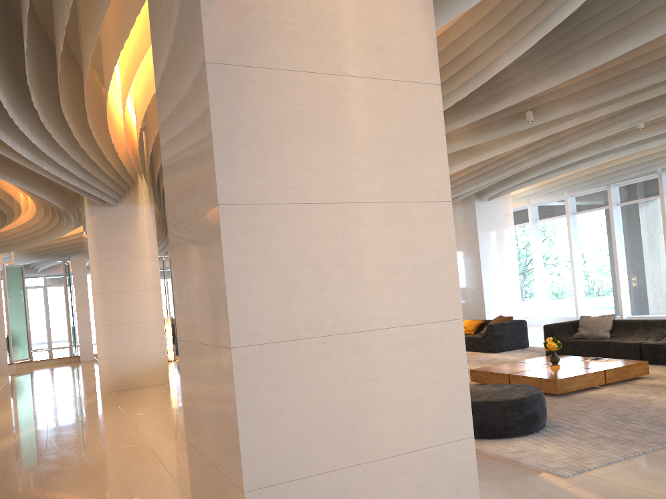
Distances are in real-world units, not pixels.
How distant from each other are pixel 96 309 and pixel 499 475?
9.04 meters

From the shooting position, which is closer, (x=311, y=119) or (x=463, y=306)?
(x=311, y=119)

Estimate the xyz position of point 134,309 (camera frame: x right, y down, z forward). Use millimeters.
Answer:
(-3829, 1166, 11536)

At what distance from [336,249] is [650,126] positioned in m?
8.49

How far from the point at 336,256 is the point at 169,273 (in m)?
27.2

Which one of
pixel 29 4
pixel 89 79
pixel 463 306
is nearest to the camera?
pixel 29 4

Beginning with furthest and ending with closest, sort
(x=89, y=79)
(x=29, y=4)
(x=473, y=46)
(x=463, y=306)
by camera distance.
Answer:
(x=463, y=306)
(x=89, y=79)
(x=29, y=4)
(x=473, y=46)

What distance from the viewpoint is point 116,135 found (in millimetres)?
9370

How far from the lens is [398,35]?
311 centimetres

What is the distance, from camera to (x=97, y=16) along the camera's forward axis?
5215mm

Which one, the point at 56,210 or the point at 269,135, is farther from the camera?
the point at 56,210

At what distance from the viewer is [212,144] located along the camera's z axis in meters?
2.64

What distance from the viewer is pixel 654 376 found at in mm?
7383

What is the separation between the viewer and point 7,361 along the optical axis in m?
19.2

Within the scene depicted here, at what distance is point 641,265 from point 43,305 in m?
23.8

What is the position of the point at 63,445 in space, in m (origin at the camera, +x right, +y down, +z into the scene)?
(-3.09, 2.25, 6.80)

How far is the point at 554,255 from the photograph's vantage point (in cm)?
1637

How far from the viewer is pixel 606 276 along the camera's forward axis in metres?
14.8

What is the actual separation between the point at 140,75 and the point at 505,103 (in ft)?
15.1

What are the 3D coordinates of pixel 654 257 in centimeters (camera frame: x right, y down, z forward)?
(751, 18, 1357)

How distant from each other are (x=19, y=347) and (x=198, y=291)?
19460 mm

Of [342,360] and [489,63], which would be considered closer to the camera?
[342,360]

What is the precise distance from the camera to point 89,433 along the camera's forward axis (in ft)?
24.1
